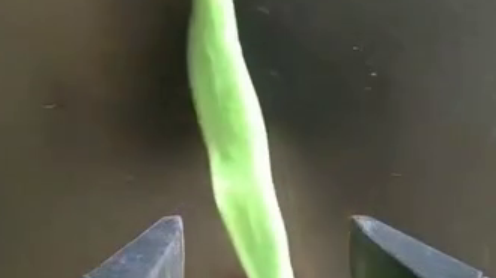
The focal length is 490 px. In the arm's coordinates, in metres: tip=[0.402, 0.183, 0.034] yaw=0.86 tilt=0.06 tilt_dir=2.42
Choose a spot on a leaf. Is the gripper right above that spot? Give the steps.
Leaf: at (244, 169)
Spot straight below the gripper: (270, 202)
Offset right in the image ~ -0.006 m
Offset up in the image ~ 0.009 m
Image right, in the arm's axes = (cos(yaw), sin(yaw)) = (cos(0.86), sin(0.86)) = (0.652, 0.758)
Image up, in the arm's axes = (-sin(yaw), cos(yaw)) = (-0.758, 0.652)
Move = offset right * image right + offset up * image up = -0.006 * (0.652, 0.758) + 0.009 * (-0.758, 0.652) = (-0.011, 0.001) m
New position = tip + move = (0.402, 0.183) + (-0.011, 0.001) = (0.391, 0.184) m
Length of the move = sqrt((-0.011)**2 + 0.001**2) = 0.011 m
Lined up (within 0.02 m)? 0.011 < 0.02, so yes
